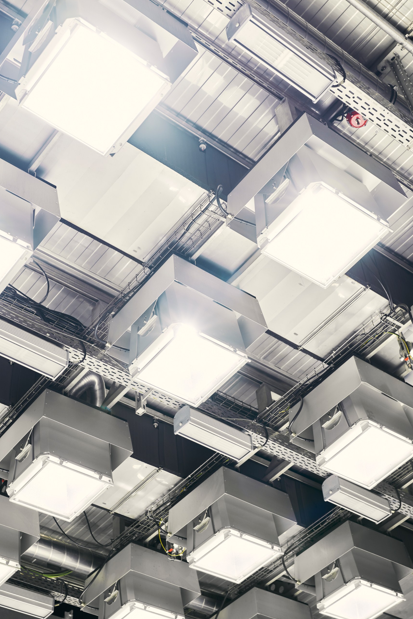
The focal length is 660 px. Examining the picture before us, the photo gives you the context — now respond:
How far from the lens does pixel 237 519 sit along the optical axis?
5775 mm

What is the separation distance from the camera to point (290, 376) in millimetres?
5938

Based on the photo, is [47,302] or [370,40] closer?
[370,40]

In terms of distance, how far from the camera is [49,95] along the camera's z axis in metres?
3.64

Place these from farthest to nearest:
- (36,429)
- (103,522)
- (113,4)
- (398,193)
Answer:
(103,522) → (36,429) → (398,193) → (113,4)

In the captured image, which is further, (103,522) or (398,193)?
(103,522)

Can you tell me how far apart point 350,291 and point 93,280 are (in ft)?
6.61

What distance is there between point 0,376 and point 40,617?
273 cm

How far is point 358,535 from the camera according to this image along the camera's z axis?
642 cm

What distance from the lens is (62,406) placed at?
5.38 m

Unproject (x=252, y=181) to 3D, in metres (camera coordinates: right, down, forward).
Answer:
(0.31, -0.86, 4.44)

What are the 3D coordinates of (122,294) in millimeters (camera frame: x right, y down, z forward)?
(-653, -116, 5138)

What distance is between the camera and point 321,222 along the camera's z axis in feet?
13.6

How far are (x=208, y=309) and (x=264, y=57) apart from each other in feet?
5.46

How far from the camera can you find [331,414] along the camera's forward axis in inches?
212

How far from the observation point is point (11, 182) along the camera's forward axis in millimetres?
4112

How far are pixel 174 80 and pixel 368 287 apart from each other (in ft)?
7.59

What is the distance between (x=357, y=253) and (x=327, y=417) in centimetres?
169

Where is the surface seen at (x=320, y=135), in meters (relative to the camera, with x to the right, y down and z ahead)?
(0.73, -1.11, 4.23)

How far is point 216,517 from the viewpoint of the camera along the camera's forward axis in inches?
228

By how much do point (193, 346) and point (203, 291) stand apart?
1.41 feet

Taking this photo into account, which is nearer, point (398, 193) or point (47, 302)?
point (398, 193)

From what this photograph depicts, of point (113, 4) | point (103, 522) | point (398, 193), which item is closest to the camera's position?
point (113, 4)
